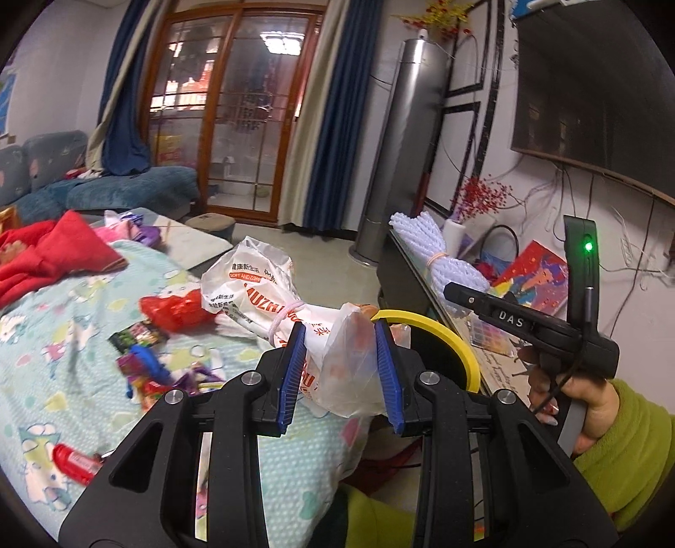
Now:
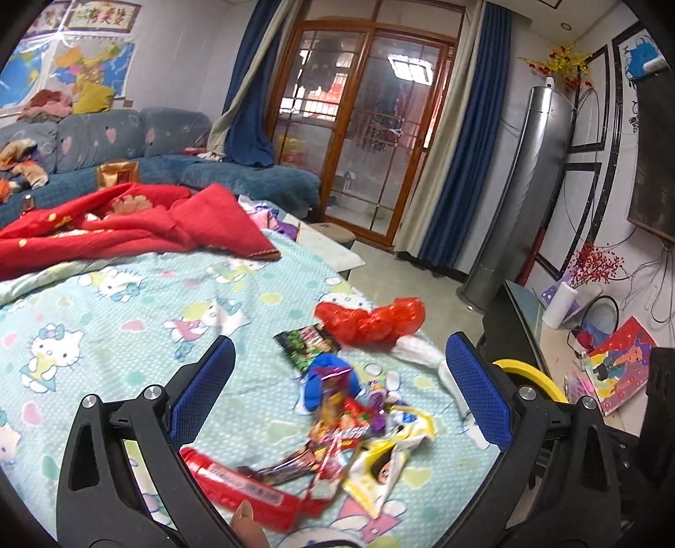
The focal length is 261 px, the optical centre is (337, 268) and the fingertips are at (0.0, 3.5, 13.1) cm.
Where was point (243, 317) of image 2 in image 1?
[93, 328]
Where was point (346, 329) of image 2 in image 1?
[163, 318]
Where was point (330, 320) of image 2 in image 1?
[151, 313]
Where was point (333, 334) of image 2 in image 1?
[158, 326]
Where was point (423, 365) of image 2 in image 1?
[245, 338]
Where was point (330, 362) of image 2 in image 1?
[132, 350]
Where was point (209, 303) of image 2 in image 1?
[69, 323]
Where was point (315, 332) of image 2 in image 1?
[143, 327]
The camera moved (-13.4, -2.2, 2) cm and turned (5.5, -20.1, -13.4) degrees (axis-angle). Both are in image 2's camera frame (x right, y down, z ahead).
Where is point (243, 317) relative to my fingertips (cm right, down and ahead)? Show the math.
In image 1: (93, 328)
Lens distortion: too large to triangulate
Estimated depth ≈ 31.6 cm
Right of the camera ≈ -12.1 cm
Down from the camera ≈ 6.3 cm
Offset = (right, down, depth) - fingertips = (-12.1, 6.3, 31.6) - (0.0, 3.5, 13.1) = (-12.1, 2.8, 18.5) cm
Would the fingertips close on that exact spot? no
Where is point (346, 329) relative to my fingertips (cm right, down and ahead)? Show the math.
In image 1: (163, 318)
Lens distortion: too large to triangulate
Estimated depth ≈ 30.2 cm
Right of the camera ≈ 1.1 cm
Down from the camera ≈ 7.2 cm
Offset = (right, down, depth) - fingertips = (1.1, 7.2, 30.2) - (0.0, 3.5, 13.1) = (1.1, 3.7, 17.1) cm
Would the fingertips close on that exact spot? no
